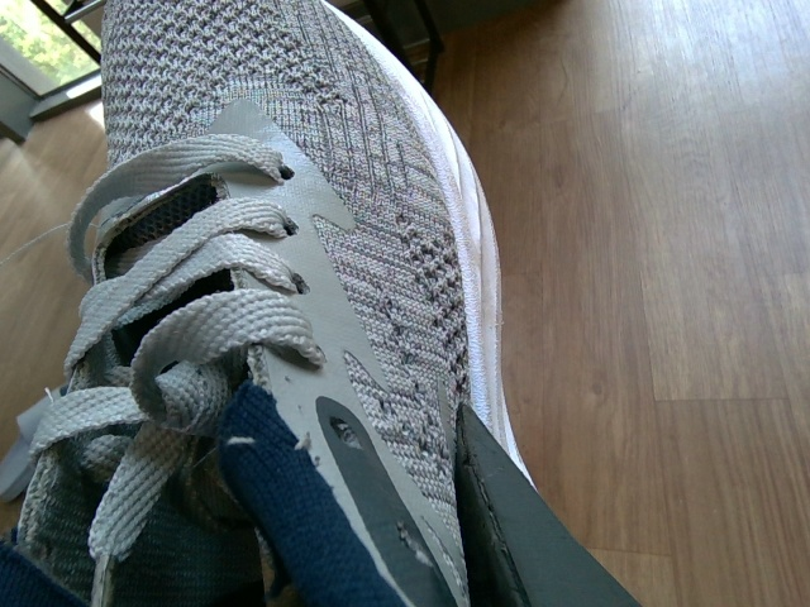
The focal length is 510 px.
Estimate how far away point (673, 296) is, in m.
0.563
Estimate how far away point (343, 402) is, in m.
0.070
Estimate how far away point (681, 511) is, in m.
0.470
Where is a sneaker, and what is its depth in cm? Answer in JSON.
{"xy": [271, 338], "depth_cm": 7.3}
